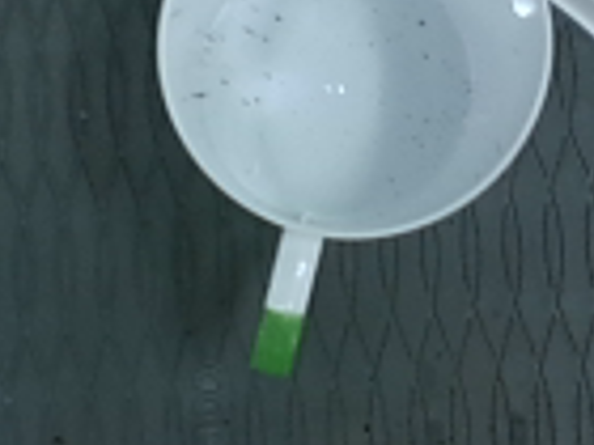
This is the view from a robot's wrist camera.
Q: Give the 3D distance separating point 519,91 and point 146,362. (Unit: metres)
A: 0.117 m.
Q: How long would a straight line from point 451,230 to point 566,252 be (metres)?
A: 0.028 m.
Q: Could you estimate how far point 574,2 is from the camera (metres)?
A: 0.321 m.
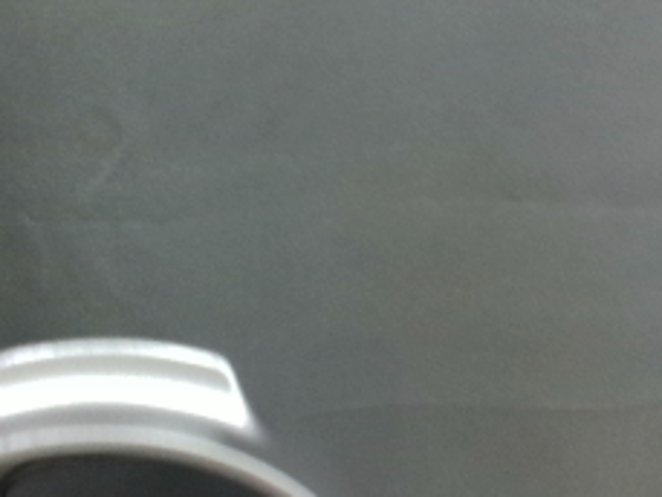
Q: Give the 3D distance separating point 65,356 and point 568,154. (Unit: metres)
A: 0.356 m.
Q: How long would a straight line from point 362,91 to point 573,93 be (metres)?
A: 0.111 m.
Q: Could you estimate how far point 568,154 is from the camera (metres)?
A: 0.466 m.
